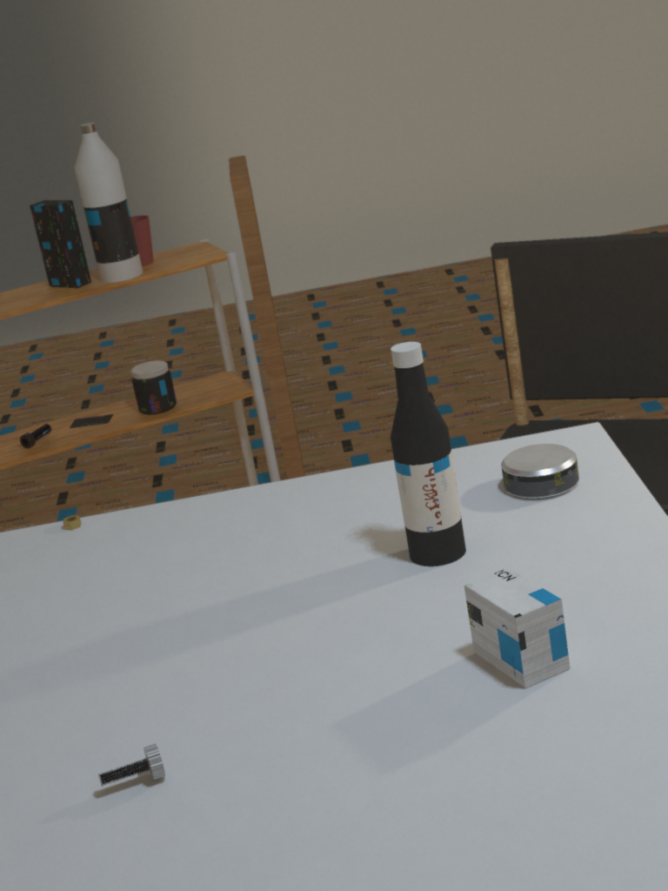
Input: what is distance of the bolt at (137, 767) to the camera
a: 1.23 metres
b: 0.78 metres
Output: a
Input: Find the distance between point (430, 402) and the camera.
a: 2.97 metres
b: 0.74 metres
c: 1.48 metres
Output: c
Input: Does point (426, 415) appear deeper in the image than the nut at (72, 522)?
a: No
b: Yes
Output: a
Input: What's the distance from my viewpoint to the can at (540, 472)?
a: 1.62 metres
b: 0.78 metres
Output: a
